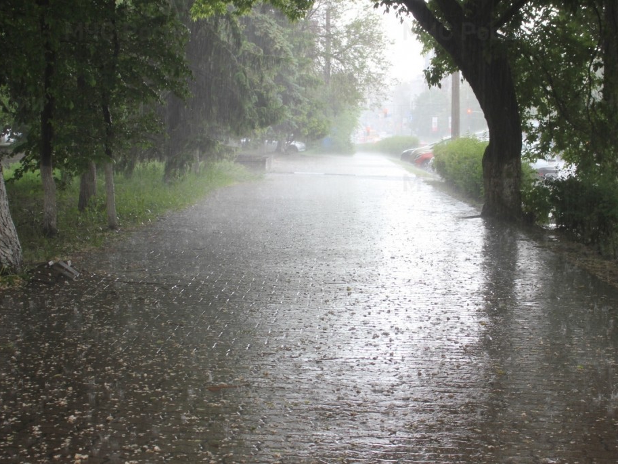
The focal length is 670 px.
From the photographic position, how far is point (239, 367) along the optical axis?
18.7 ft

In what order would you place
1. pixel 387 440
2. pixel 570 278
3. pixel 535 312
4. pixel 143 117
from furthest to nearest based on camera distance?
pixel 143 117, pixel 570 278, pixel 535 312, pixel 387 440

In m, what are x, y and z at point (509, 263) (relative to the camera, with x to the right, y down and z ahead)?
(3.00, 0.47, 10.10)

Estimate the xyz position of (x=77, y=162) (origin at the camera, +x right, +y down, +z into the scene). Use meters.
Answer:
(-3.81, -1.15, 11.08)

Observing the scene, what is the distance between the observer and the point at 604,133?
12.5 m

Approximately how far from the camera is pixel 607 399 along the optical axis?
4994mm

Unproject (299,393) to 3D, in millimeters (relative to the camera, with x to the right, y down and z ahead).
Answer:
(-73, 1233, 5152)

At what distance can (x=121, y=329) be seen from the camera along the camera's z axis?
671 cm

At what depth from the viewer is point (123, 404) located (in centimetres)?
489

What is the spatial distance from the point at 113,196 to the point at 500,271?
7.01 meters

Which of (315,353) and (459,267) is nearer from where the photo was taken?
(315,353)

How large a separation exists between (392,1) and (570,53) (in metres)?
3.74

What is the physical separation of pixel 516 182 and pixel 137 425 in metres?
11.3

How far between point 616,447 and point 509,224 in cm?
998

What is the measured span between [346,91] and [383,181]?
1759 centimetres

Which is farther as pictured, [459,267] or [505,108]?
[505,108]

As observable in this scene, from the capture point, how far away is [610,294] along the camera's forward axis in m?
8.17

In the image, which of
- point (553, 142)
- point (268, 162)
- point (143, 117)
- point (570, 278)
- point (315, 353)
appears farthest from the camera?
point (268, 162)

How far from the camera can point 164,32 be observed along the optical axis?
11.3 metres

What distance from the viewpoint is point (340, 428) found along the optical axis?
457 cm

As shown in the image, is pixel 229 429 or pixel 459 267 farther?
pixel 459 267

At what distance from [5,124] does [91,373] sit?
50.9ft

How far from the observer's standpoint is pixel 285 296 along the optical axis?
26.6 ft
